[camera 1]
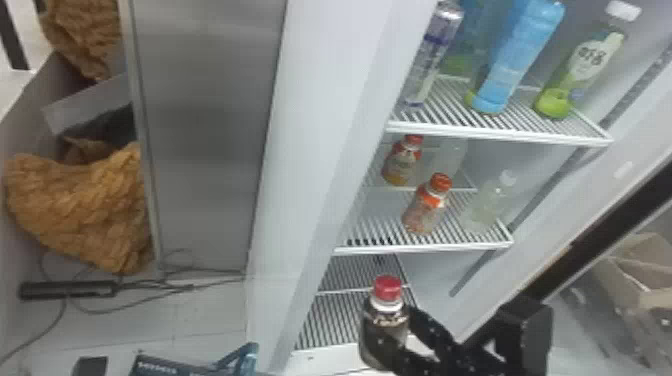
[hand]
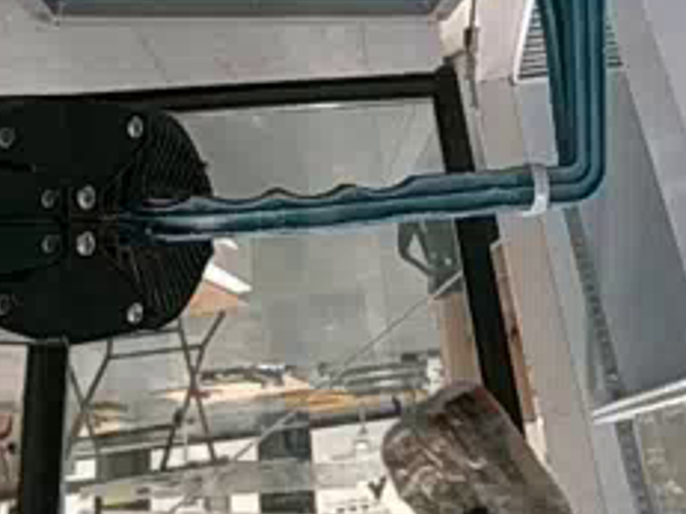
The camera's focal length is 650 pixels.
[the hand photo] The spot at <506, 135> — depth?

About 84.9cm.

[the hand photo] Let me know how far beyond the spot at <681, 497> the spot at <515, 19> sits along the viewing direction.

It's 17.8cm deeper.

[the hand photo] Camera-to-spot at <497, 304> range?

Approximately 79.7cm.

